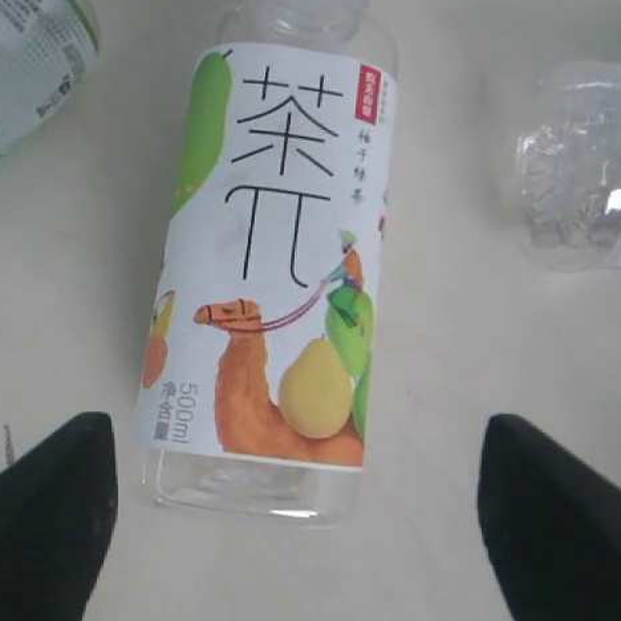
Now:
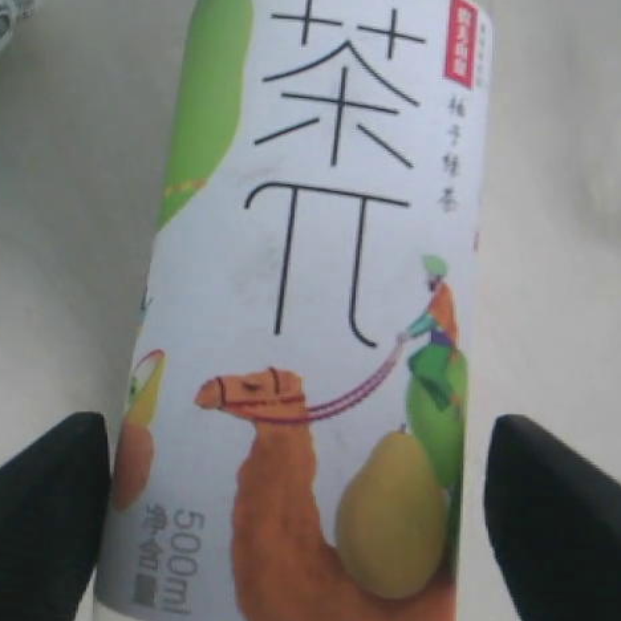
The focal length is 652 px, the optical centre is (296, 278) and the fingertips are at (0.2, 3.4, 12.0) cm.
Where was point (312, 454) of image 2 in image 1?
[265, 350]
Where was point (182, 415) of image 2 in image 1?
[185, 329]
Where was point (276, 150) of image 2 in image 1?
[245, 166]
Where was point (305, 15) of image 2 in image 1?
[265, 80]
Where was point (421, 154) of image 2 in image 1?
[339, 167]
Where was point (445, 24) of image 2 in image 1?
[356, 83]
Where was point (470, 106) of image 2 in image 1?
[374, 136]
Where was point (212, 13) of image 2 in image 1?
[206, 79]
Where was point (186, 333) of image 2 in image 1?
[188, 279]
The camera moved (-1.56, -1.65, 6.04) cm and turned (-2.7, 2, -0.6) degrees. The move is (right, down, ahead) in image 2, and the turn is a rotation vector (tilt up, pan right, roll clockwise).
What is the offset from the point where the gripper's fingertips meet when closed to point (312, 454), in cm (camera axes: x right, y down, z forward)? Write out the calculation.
Match in image 1: (265, 350)
Lens distortion: small
With the camera's turn undone = (265, 350) rotated by (2.7, -2, 0.6) degrees = (242, 319)
Parallax in y = 319 - 454 = -135 px
Pixels from centre = 319 - 278 = 41 px
Depth = (focal length · move down - pixels from centre · move ahead) / parallax = (652 · (-1.65) - 41 · 6.04) / (-135) = (-1075.8 - 247.64) / (-135) = -1323.44 / (-135) = 9.8 cm
Right of the camera = (x - centre x) · depth / focal length = (312 - 296) · 9.8 / 652 = 0.2 cm
Down from the camera = (y - centre y) · depth / focal length = (454 - 278) · 9.8 / 652 = 2.6 cm
From the fingertips = (right, down, depth) - fingertips = (0.2, 2.6, 9.8) - (0.2, 3.4, 12.0) = (0.0, -0.8, -2.2) cm
If I closed now, would that point be between the fingertips? maybe
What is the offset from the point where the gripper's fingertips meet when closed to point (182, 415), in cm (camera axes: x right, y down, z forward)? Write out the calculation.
Match in image 1: (185, 329)
Lens distortion: small
With the camera's turn undone = (185, 329) rotated by (2.7, -2, 0.6) degrees = (161, 297)
Parallax in y = 297 - 415 = -118 px
Pixels from centre = 297 - 278 = 19 px
Depth = (focal length · move down - pixels from centre · move ahead) / parallax = (652 · (-1.65) - 19 · 6.04) / (-118) = (-1075.8 - 114.76) / (-118) = -1190.56 / (-118) = 10.1 cm
Right of the camera = (x - centre x) · depth / focal length = (182 - 296) · 10.1 / 652 = -1.8 cm
Down from the camera = (y - centre y) · depth / focal length = (415 - 278) · 10.1 / 652 = 2.1 cm
From the fingertips = (right, down, depth) - fingertips = (-1.8, 2.1, 10.1) - (0.2, 3.4, 12.0) = (-2.0, -1.3, -1.9) cm
If I closed now, would that point be between the fingertips? maybe
